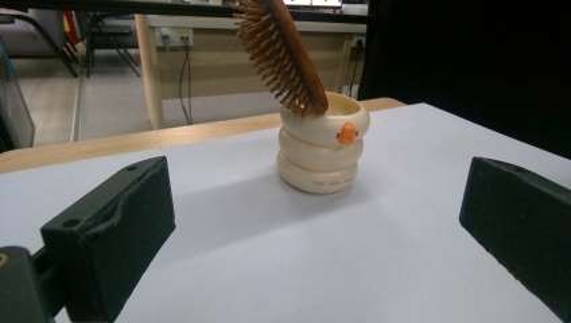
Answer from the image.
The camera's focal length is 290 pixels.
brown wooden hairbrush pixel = <282, 51>
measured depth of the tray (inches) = Can't see any tray.
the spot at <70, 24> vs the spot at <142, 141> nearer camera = spot at <142, 141>
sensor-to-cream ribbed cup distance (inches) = 13
